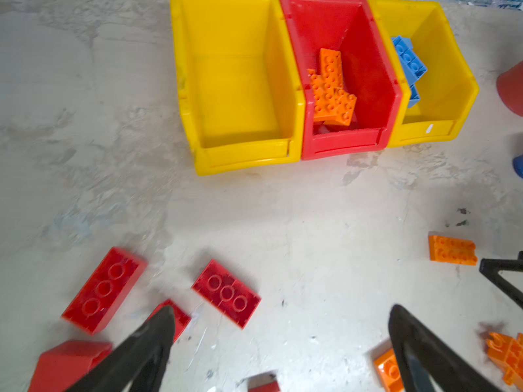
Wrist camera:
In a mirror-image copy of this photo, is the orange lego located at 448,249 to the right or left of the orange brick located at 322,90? left
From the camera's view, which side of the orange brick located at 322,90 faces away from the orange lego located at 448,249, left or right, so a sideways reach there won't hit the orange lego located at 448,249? left
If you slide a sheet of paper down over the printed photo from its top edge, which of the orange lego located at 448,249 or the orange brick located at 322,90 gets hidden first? the orange brick
